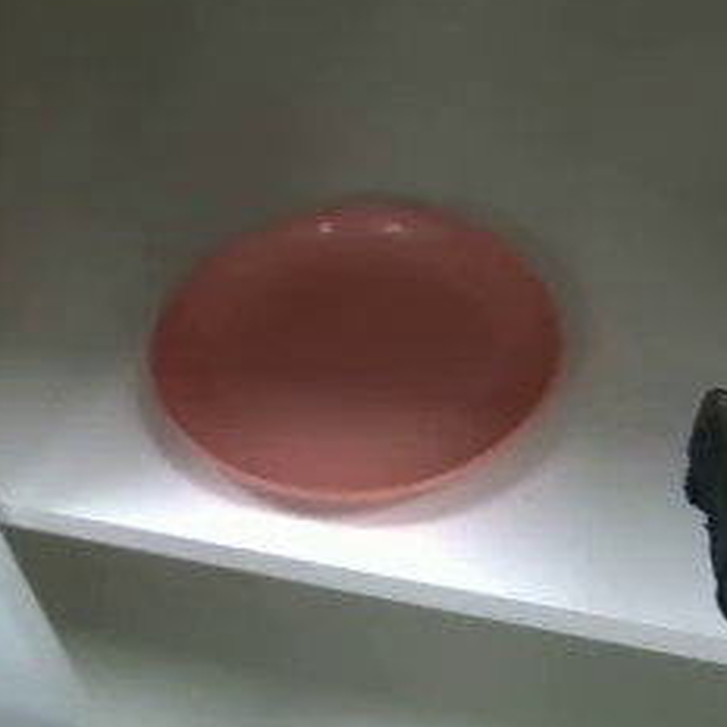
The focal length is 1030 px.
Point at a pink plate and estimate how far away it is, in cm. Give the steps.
Pixel: (355, 339)
Edge pixels: (163, 404), (552, 306)
Size in pixels = √((552 - 163)² + (404 - 306)²) = 401 px
Physical size ≈ 15.6 cm
Distance from the camera = focal length × physical size / size in pixels = 1030 × 15.6 / 401 = 40.1 cm
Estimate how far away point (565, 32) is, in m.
0.527
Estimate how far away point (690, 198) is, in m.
0.444
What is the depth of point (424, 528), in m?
0.369
